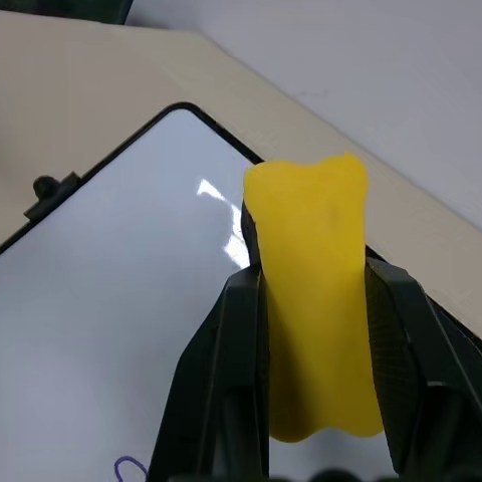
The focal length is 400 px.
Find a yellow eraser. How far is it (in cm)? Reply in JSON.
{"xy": [315, 292], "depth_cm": 9.2}
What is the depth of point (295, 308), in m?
0.091
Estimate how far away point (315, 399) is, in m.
0.087
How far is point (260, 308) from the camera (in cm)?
7.9
